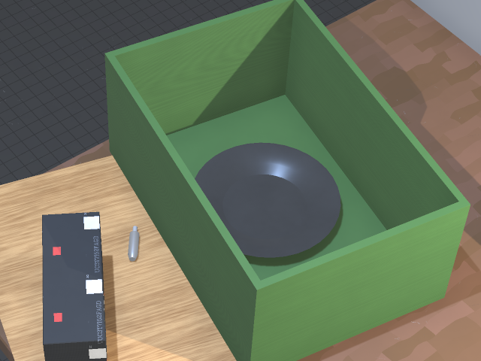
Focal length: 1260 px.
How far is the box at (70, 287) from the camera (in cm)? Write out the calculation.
Real span ≈ 6.5 cm
Edges: (42, 288), (103, 286)
Span in the image = √((103 - 42)² + (288 - 286)²) = 61 px
Distance from the camera = focal length · real span / span in the image = 1260 · 6.5 / 61 = 134.3 cm
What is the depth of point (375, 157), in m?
1.499
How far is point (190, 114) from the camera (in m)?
1.617
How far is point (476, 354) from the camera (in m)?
1.427
